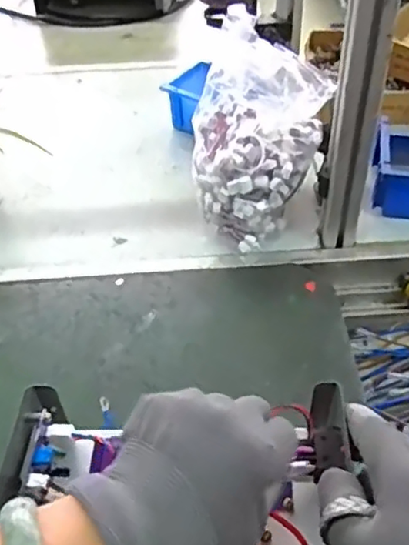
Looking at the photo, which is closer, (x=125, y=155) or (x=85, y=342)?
(x=85, y=342)

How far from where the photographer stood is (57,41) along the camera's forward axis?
1232 millimetres

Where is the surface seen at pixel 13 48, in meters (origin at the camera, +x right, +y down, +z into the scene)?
(-0.363, -0.425, 1.205)

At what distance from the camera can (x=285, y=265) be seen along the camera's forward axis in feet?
2.440

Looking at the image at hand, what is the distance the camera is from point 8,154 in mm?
824

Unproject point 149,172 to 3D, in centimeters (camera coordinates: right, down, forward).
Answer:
(-7.9, -14.5, 90.5)

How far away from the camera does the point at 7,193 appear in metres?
0.853

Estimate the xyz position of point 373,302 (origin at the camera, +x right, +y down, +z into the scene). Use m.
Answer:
(0.215, 0.039, 0.776)

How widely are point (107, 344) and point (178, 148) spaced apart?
0.370 meters

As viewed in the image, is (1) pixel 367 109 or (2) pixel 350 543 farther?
(1) pixel 367 109

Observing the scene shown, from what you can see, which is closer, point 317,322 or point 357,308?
point 317,322

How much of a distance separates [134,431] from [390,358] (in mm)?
474

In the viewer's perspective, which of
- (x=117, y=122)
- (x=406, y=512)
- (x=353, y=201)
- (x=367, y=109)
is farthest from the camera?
(x=117, y=122)

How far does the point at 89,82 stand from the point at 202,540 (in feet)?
3.105

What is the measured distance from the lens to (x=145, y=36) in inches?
49.28

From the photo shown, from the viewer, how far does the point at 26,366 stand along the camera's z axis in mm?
659

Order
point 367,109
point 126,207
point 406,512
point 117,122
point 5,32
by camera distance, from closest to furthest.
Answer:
1. point 406,512
2. point 367,109
3. point 126,207
4. point 117,122
5. point 5,32

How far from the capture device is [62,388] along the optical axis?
2.086ft

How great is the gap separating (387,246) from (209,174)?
9.32 inches

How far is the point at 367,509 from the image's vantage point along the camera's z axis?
0.302 m

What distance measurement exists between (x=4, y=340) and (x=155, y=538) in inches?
17.78

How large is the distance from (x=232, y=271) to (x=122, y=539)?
0.492 meters

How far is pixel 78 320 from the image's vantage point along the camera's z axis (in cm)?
69.8
